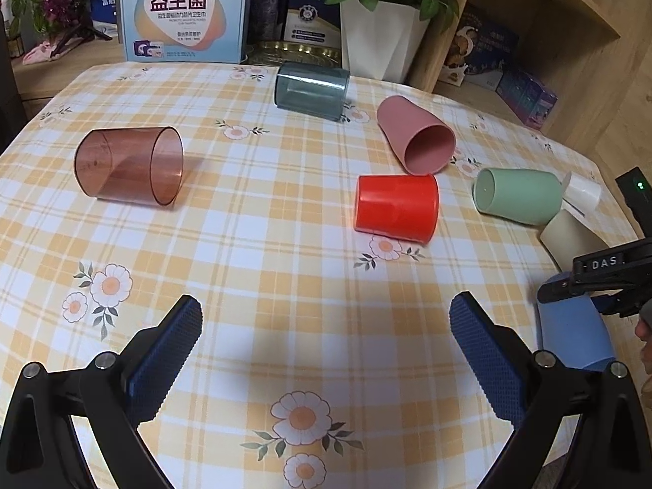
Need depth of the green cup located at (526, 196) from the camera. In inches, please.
Looks like 11.9 in.
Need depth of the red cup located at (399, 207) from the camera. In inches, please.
Looks like 9.8 in.
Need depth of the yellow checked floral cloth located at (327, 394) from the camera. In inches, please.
Looks like 7.1 in.
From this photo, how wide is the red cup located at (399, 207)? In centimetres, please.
My estimate is 7.1 cm.
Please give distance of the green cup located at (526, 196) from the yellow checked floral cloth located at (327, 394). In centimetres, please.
That's roughly 29.8 cm.
